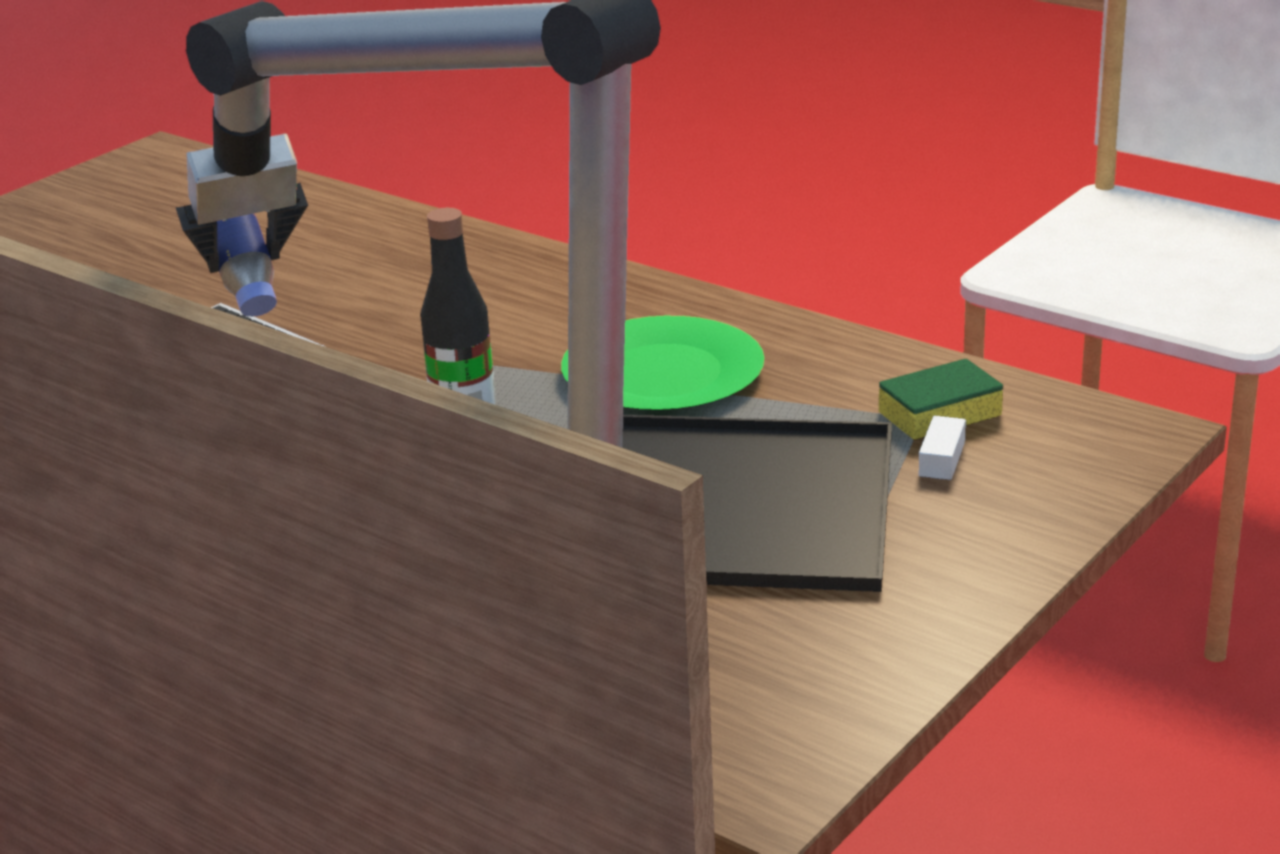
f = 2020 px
3D dist the plate @ 684,361 to pixel 768,507 (m): 0.3
camera depth of the box @ 942,448 (m): 1.8
the plate @ 684,361 compared to pixel 729,102, nearer: plate @ 684,361
